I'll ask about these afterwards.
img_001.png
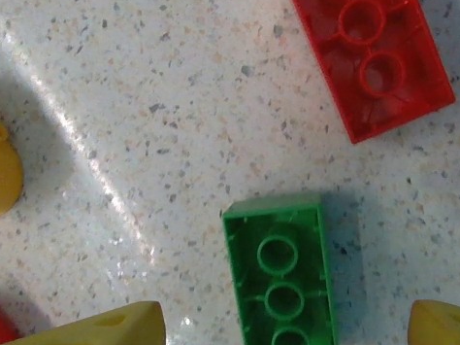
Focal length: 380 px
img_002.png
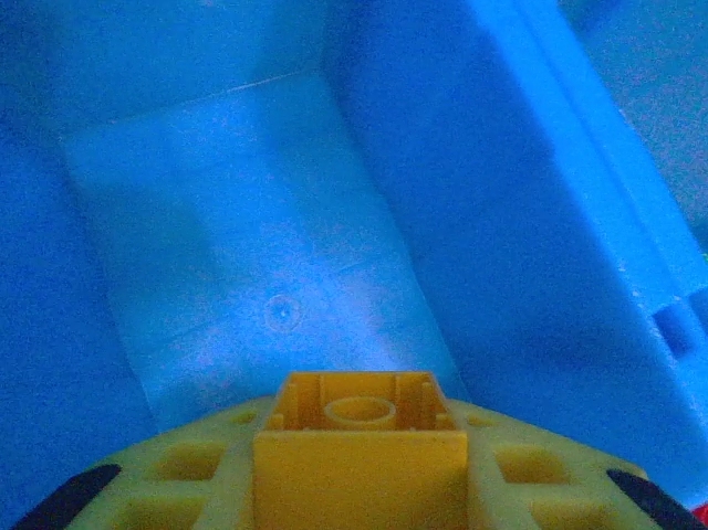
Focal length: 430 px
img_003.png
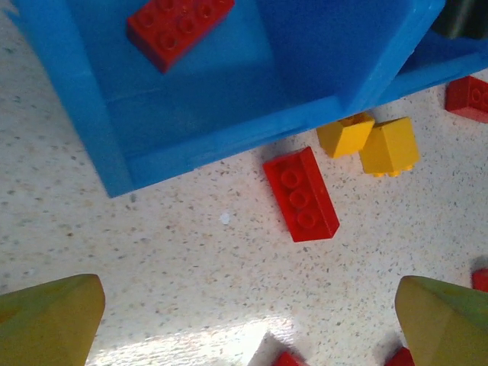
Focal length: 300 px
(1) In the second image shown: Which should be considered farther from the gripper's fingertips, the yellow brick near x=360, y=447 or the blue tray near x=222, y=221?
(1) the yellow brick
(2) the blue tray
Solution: 2
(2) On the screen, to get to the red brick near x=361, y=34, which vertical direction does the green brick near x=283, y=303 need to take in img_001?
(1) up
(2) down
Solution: 1
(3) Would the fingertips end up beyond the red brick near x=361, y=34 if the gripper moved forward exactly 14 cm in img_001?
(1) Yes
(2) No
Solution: 1
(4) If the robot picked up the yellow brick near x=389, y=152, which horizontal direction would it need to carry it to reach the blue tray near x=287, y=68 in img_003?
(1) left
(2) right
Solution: 1
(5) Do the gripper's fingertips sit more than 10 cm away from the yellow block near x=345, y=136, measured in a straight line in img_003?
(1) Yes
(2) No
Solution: 1
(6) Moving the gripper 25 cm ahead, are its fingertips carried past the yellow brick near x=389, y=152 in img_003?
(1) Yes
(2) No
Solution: 1
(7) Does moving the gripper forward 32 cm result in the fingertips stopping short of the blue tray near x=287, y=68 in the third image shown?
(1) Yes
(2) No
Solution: 2
